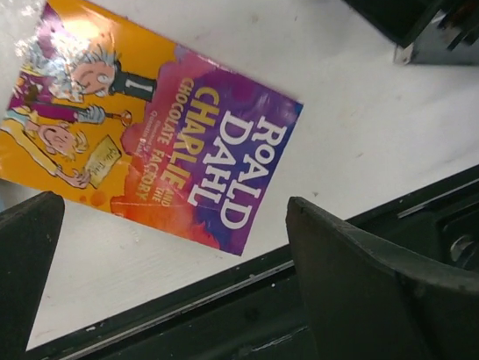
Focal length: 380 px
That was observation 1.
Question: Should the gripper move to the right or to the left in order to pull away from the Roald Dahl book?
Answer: right

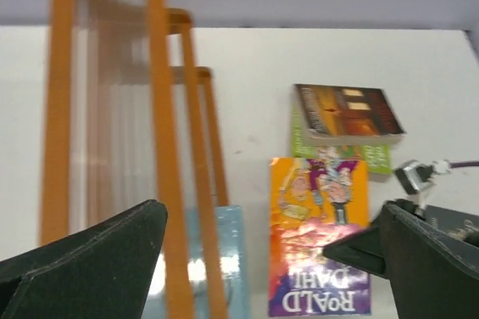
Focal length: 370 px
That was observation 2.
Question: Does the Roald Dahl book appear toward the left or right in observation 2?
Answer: right

